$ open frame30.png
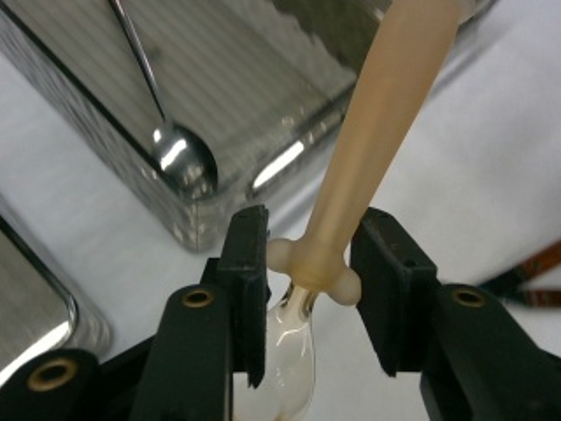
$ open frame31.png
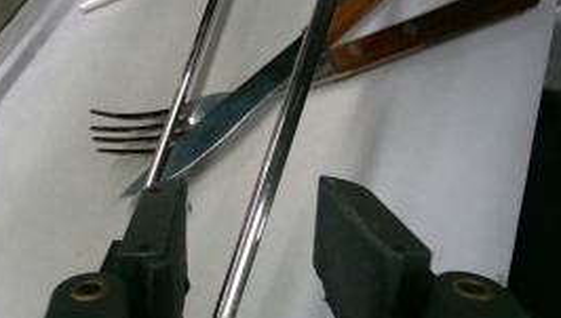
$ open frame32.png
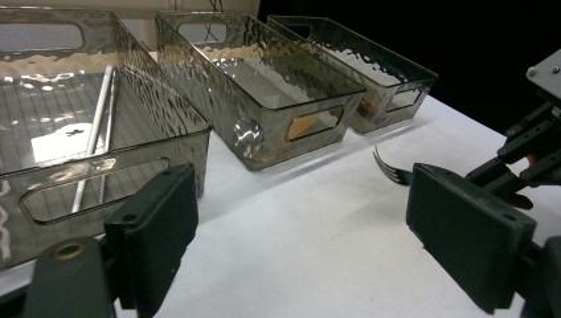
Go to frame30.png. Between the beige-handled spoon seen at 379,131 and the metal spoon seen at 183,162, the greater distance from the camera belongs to the metal spoon.
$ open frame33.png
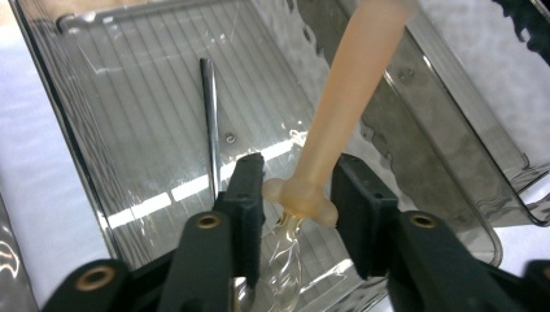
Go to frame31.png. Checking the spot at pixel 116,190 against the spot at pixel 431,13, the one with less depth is the spot at pixel 116,190.
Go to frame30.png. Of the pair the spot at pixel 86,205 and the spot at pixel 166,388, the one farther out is the spot at pixel 86,205.
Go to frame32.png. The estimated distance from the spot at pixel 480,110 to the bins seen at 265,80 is 585 millimeters.
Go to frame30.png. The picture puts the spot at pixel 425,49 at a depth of 76 millimeters.
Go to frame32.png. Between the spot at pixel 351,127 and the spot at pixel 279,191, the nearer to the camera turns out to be the spot at pixel 279,191.
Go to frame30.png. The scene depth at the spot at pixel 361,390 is 205 millimeters.
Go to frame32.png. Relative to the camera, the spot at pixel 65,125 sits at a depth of 286 millimeters.
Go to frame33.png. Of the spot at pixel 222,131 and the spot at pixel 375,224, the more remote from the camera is the spot at pixel 222,131.
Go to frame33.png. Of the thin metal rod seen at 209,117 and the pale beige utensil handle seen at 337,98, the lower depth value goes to the pale beige utensil handle.
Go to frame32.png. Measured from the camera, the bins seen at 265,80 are 467 millimeters away.
